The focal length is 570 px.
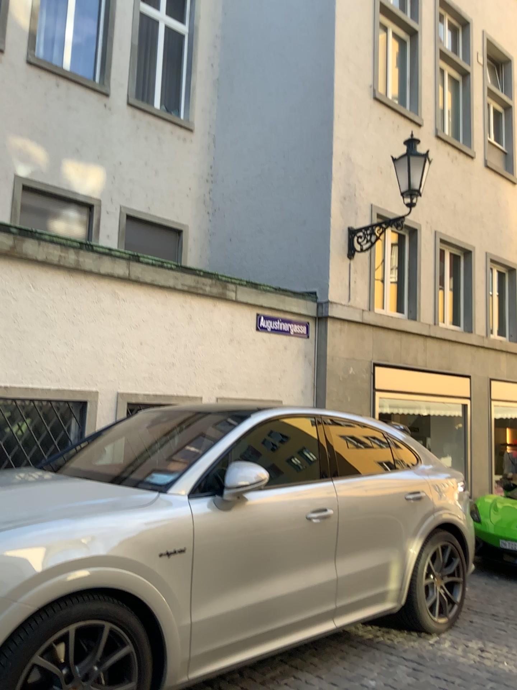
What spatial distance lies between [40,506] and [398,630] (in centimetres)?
288

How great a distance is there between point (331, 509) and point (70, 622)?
5.61 feet

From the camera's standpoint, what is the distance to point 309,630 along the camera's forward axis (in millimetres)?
3299

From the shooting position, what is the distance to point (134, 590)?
2525 mm

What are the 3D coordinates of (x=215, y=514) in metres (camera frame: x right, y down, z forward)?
(-0.22, 0.91, 2.93)

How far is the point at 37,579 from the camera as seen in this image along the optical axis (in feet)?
7.46

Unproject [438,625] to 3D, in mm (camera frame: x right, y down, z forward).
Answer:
(1327, 2103, 4188)

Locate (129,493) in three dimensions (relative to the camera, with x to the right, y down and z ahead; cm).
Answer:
(-65, 79, 291)

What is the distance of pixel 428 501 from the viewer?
166 inches

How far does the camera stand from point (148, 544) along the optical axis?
8.65 ft

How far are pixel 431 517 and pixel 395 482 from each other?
0.48 meters

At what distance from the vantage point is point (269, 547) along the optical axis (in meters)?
3.15

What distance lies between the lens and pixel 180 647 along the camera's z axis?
8.84 feet

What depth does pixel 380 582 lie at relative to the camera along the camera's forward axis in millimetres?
3801

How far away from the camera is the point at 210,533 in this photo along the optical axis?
2.88 meters
